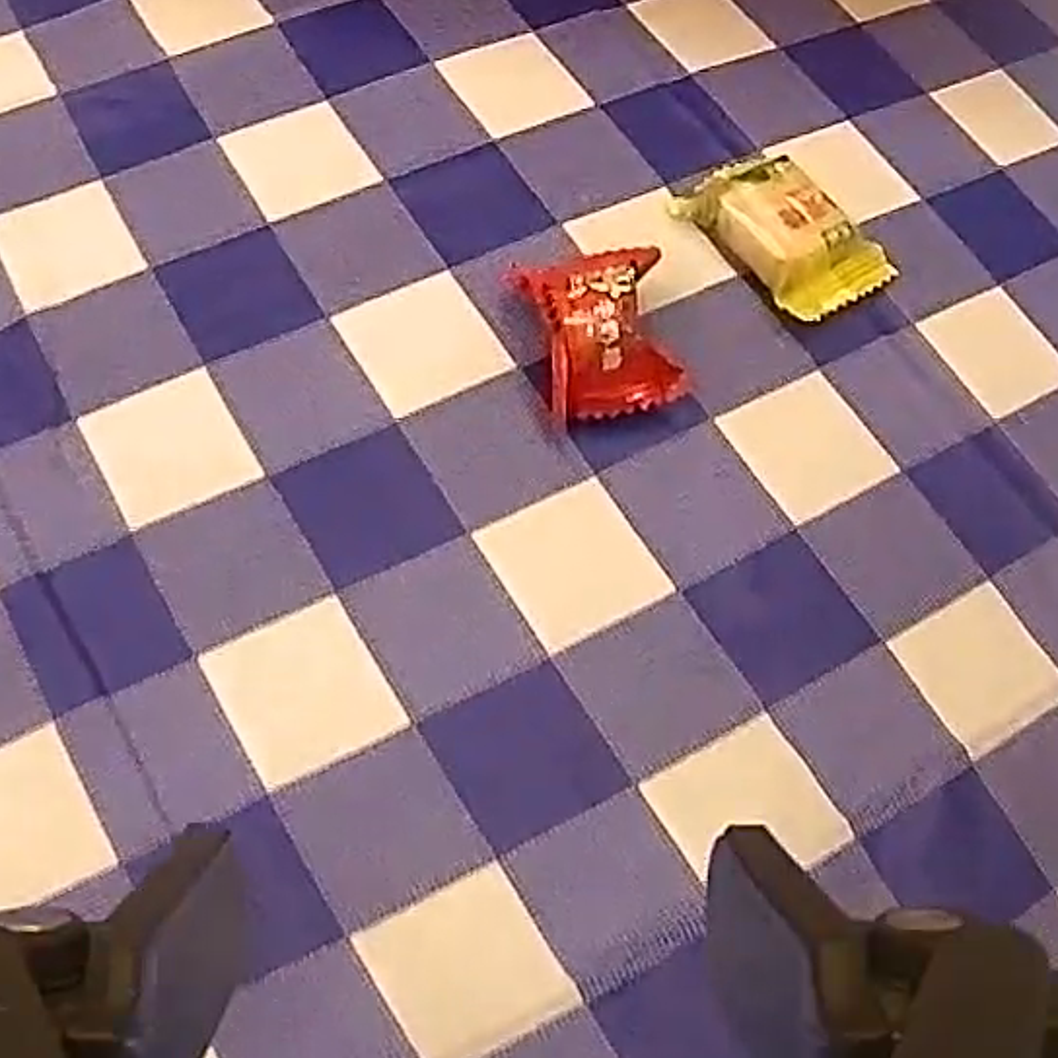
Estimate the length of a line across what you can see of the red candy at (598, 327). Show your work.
True span ≈ 3.3 cm
Edge pixels: (584, 255), (616, 419)
Apparent span = √((616 - 584)² + (419 - 255)²) = 167 px
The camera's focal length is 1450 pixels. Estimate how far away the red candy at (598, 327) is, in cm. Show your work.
Distance = focal length × true span / apparent span = 1450 × 3.3 / 167 = 28.7 cm
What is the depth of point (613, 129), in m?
0.321
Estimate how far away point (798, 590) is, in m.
0.263
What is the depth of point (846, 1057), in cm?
9.3
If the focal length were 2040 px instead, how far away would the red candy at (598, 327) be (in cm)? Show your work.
Distance = focal length × true span / apparent span = 2040 × 3.3 / 167 = 40.3 cm
